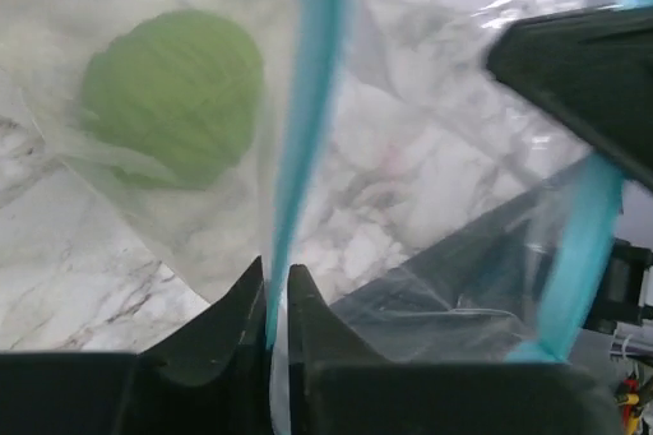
How far away does the green toy fruit located at (171,92) sit from the point where this was shot? Reply in plain English.
The depth is 31.0 centimeters.
What does the green toy fruit located at (171,92) measure across? Reply in plain English.
That'd be about 11.8 centimeters.
